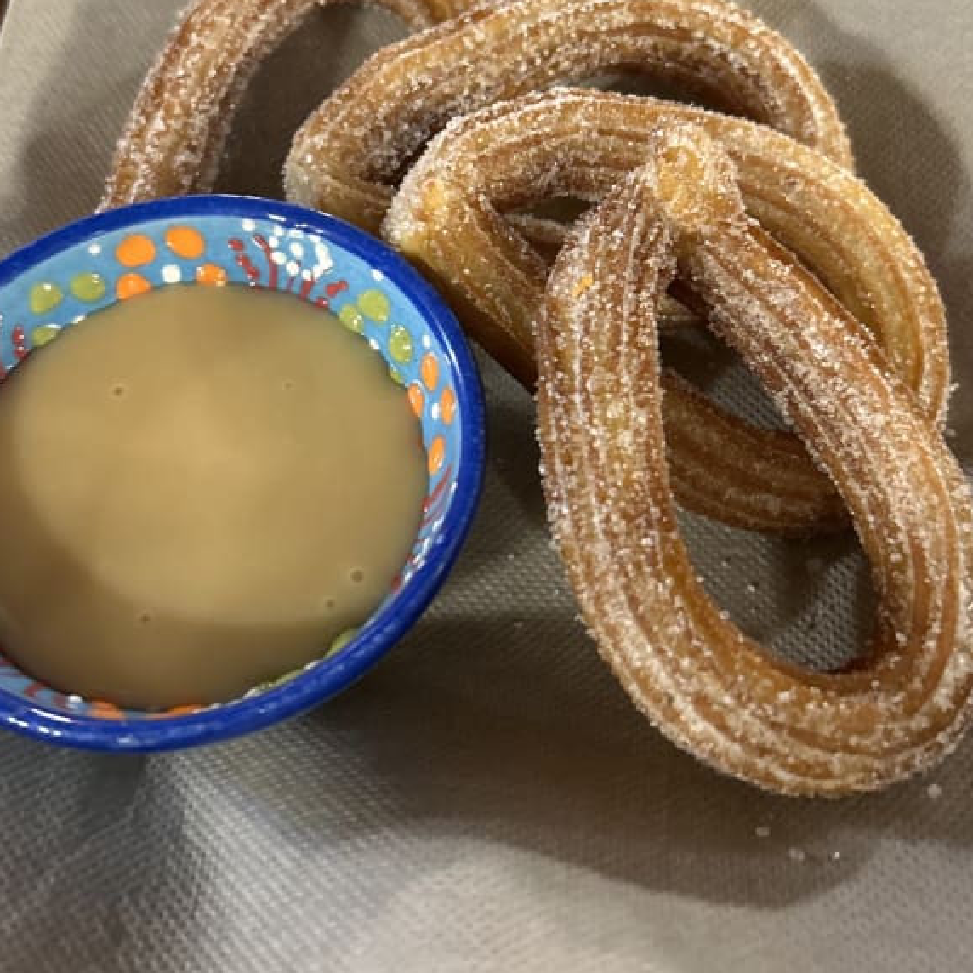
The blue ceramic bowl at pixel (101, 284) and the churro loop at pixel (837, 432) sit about 117 mm from each other.
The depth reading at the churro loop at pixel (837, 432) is 269 mm.
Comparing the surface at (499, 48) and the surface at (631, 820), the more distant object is the surface at (499, 48).
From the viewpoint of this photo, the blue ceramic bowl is 286 mm away.
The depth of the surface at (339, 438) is 279 mm.
